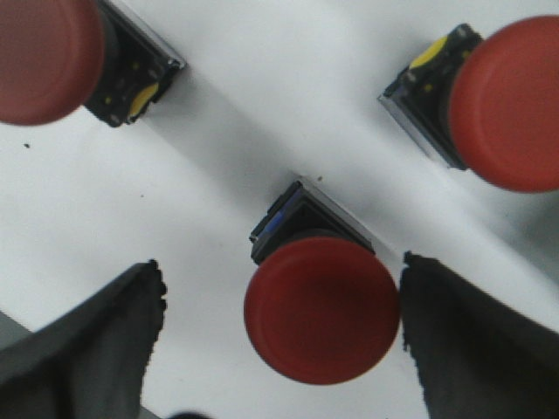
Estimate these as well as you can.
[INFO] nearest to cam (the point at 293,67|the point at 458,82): The point at 458,82
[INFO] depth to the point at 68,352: 72 millimeters
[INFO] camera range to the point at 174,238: 179 millimeters
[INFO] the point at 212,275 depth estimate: 182 millimeters
